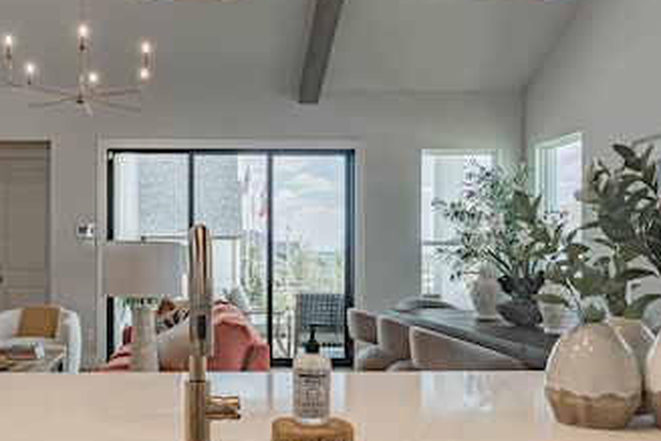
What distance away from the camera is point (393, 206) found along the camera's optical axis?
6.94 meters

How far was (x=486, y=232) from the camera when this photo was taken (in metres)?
6.64

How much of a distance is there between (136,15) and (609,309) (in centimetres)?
509

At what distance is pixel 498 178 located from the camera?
22.4 feet

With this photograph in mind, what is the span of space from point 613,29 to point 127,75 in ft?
13.1

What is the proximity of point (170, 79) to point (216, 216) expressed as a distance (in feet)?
4.55

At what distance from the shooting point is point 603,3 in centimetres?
595

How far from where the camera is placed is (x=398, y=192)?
697 centimetres

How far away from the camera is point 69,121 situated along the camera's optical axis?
250 inches

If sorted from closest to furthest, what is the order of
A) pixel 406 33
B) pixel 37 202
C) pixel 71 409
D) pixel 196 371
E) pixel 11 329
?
1. pixel 196 371
2. pixel 71 409
3. pixel 11 329
4. pixel 406 33
5. pixel 37 202

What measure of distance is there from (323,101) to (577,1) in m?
2.23

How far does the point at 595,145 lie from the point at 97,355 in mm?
4665

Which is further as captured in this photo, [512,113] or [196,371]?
[512,113]

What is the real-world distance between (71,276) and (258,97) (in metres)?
2.49

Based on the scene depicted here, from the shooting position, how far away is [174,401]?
1.40 meters

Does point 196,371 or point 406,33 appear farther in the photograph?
point 406,33

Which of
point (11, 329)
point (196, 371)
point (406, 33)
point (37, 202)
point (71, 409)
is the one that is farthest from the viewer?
point (37, 202)

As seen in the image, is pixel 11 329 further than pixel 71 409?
Yes

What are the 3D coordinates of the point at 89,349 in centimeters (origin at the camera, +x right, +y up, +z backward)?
(-231, -124, -635)

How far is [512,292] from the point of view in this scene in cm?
428

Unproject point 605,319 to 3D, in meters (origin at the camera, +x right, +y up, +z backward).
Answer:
(0.51, -0.19, -1.43)

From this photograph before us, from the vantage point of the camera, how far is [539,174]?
6.97 meters

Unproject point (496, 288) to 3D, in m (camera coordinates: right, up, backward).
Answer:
(0.94, -0.41, -4.27)
